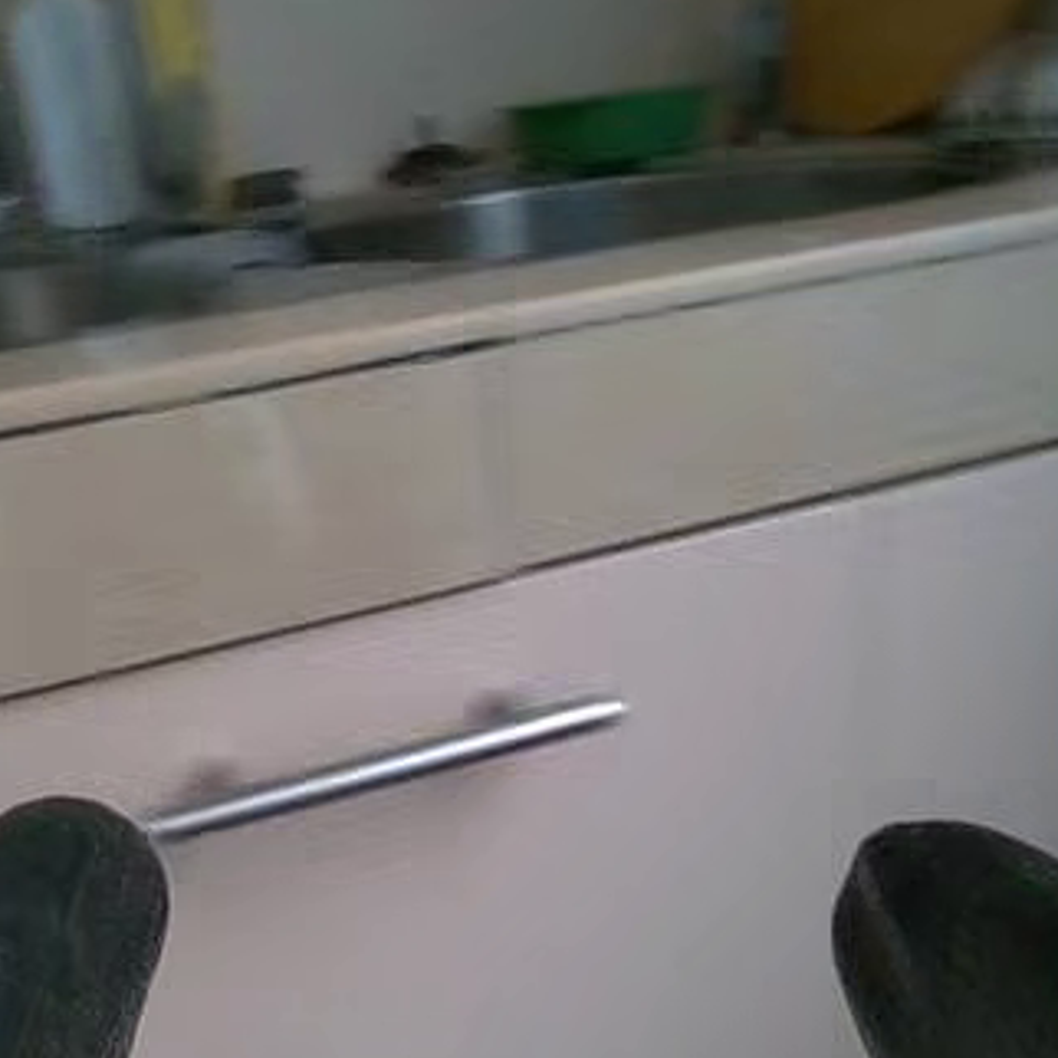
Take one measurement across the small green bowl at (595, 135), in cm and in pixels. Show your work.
Physical size ~ 13.0 cm
Edge pixels: (514, 146), (707, 122)
Apparent size = sqrt((707 - 514)**2 + (146 - 122)**2) = 194 px
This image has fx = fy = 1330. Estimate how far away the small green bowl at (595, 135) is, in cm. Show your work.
Depth = focal length * physical size / apparent size = 1330 * 13.0 / 194 = 89.1 cm
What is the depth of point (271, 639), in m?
0.39
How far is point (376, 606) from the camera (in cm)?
39.2
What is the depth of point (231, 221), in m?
0.76
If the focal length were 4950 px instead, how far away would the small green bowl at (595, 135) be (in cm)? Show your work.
Depth = focal length * physical size / apparent size = 4950 * 13.0 / 194 = 331.7 cm
